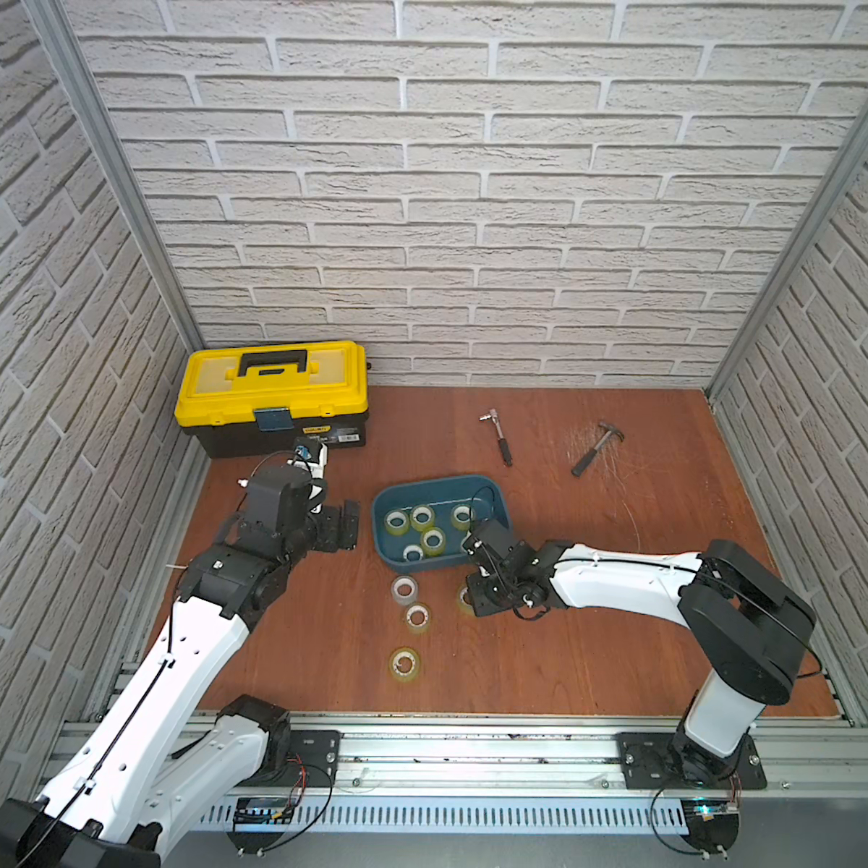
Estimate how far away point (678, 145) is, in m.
0.854
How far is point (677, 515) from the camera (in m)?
1.023
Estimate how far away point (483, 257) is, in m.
1.016
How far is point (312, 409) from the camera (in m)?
0.992
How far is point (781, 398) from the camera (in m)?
1.039
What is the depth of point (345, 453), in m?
1.111
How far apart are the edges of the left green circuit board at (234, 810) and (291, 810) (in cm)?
9.1
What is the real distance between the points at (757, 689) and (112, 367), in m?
0.992
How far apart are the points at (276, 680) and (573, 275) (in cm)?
90.9
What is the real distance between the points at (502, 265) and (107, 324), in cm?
70.8
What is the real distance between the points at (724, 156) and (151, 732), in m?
1.090
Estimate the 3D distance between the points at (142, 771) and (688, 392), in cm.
121.9
